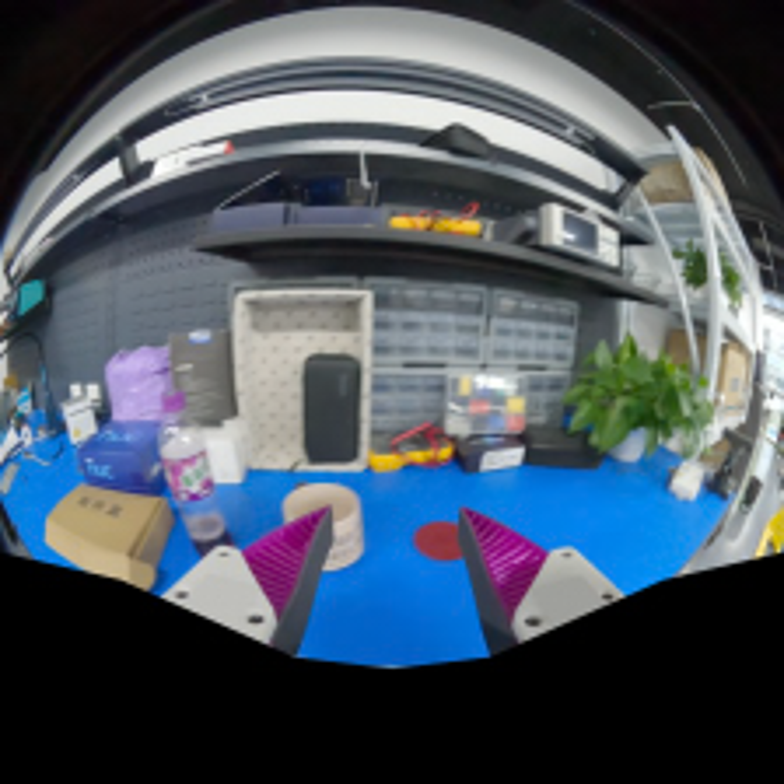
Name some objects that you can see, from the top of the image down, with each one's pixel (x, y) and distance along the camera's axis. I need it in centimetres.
blue box: [260, 215]; 45.4 cm
blue box: [306, 215]; 52.2 cm
clear plastic organizer: [414, 320]; 64.1 cm
clear plastic organizer: [523, 327]; 68.0 cm
beige storage bin: [274, 330]; 58.0 cm
black rectangular case: [330, 379]; 54.6 cm
clear plastic organizer: [400, 400]; 68.7 cm
clear plastic organizer: [481, 404]; 65.6 cm
black rectangular case: [544, 446]; 59.9 cm
plastic bottle: [187, 467]; 26.9 cm
beige tape roll: [348, 516]; 33.5 cm
red disc: [432, 540]; 41.1 cm

